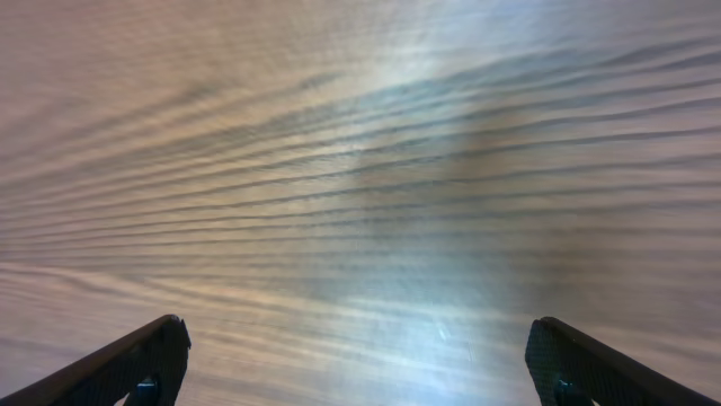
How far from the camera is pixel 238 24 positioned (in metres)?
0.180

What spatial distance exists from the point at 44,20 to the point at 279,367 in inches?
9.91

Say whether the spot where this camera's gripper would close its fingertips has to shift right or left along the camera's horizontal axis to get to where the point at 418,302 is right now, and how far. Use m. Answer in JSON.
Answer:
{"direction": "right", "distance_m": 0.033}

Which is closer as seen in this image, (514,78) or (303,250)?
(514,78)

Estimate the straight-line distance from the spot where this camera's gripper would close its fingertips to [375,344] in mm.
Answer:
123

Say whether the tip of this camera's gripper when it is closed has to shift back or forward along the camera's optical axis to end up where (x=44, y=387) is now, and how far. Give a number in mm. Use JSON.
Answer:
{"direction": "back", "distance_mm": 37}

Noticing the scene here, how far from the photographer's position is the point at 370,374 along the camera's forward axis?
0.215m

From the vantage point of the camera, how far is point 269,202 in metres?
0.202

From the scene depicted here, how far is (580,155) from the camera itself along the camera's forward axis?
15.2 centimetres

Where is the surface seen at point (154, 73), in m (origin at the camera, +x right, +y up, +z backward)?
(-0.112, 0.071, -0.201)

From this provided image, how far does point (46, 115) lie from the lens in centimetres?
23.2

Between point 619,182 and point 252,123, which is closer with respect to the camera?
point 619,182

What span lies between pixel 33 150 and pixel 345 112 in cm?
22.4

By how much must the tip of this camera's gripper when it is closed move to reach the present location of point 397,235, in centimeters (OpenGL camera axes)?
(2.0, 1.8, -9.1)

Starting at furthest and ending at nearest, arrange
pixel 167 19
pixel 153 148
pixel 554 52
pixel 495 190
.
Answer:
1. pixel 153 148
2. pixel 167 19
3. pixel 495 190
4. pixel 554 52

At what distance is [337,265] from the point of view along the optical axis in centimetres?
20.1

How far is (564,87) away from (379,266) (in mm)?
118

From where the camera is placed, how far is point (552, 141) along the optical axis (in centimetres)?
15.4

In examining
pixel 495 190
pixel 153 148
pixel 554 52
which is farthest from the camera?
pixel 153 148

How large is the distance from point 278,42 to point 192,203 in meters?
0.108

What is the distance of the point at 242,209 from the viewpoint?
0.684 feet

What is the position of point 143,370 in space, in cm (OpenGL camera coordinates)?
(-4.5, -3.6, -7.6)

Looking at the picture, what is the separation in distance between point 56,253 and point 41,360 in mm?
118

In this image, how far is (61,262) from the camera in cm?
26.8

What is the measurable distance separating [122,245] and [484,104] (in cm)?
24.2

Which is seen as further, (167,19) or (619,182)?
(167,19)

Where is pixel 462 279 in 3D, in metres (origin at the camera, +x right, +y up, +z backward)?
(0.053, -0.039, -0.182)
